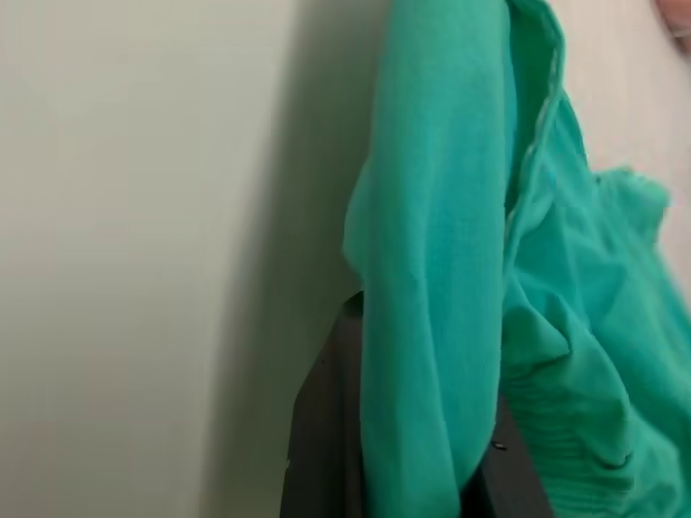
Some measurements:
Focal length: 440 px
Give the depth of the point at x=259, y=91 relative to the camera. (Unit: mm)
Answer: It's about 109 mm away.
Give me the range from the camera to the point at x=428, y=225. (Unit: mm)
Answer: The depth is 63 mm.
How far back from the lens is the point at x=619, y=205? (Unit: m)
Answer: That's 0.237 m.
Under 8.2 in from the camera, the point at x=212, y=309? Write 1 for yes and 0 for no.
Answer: 1
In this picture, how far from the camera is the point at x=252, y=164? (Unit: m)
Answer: 0.104 m.
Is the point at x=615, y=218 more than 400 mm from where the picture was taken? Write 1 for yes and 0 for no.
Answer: 0
